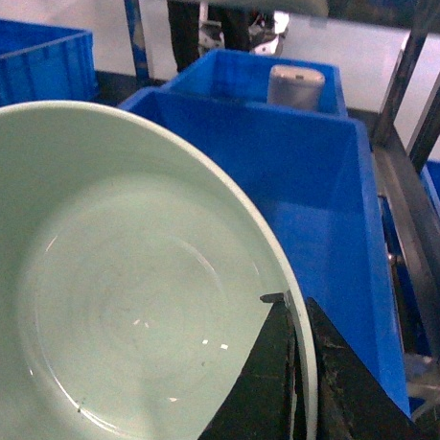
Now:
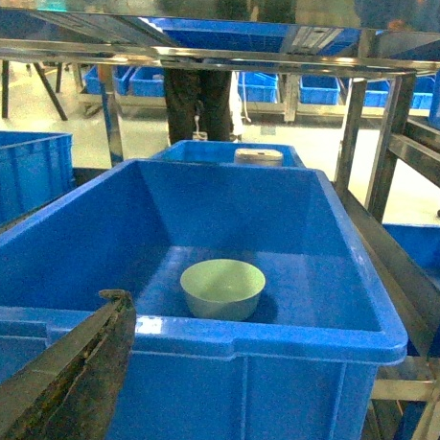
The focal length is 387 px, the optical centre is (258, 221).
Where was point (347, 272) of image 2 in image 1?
[364, 292]
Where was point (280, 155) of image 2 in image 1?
[321, 80]
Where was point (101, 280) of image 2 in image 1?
hidden
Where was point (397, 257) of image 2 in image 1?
[431, 227]
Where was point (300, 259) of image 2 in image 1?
[324, 215]
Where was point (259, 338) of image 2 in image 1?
hidden
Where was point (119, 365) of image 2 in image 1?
on the gripper
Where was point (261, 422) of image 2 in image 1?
out of view
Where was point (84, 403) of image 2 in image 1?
on the gripper
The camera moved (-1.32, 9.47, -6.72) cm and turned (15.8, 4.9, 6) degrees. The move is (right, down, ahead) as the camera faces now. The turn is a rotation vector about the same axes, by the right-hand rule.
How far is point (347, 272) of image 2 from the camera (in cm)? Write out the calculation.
Same point in image 1: (364, 292)
Lens distortion: small
With the camera's turn undone = (364, 292) rotated by (-15.8, -4.9, -6) degrees = (350, 397)
Parallax in y = 397 - 272 = 125 px
Pixels from centre = 397 - 221 = 176 px
Depth = (focal length * move down - pixels from centre * move ahead) / parallax = (387 * 9.47 - 176 * (-6.72)) / 125 = (3664.89 - (-1182.72)) / 125 = 4847.61 / 125 = 38.8 cm
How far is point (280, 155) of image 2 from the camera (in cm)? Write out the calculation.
Same point in image 1: (321, 80)
Lens distortion: small
With the camera's turn undone = (321, 80) rotated by (-15.8, -4.9, -6) degrees = (276, 189)
Parallax in y = 189 - 155 = 34 px
Pixels from centre = 189 - 221 = -32 px
Depth = (focal length * move down - pixels from centre * move ahead) / parallax = (387 * 9.47 - (-32) * (-6.72)) / 34 = (3664.89 - 215.04) / 34 = 3449.85 / 34 = 101.5 cm
